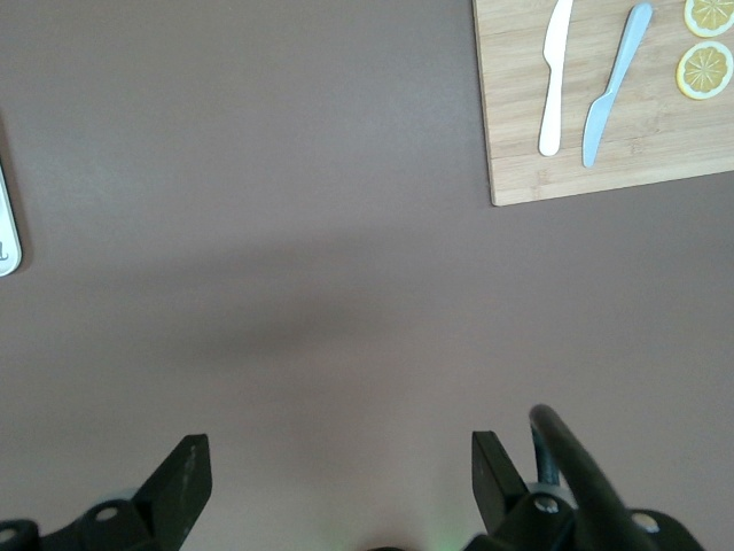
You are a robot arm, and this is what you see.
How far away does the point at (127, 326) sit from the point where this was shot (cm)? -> approx. 58.0 centimeters
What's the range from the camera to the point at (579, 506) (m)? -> approx. 0.090 meters
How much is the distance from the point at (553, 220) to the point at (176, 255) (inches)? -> approx. 18.5 inches
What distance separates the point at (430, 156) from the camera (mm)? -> approx. 524 millimeters
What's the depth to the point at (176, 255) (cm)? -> approx. 55.7 centimeters
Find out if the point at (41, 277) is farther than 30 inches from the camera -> no
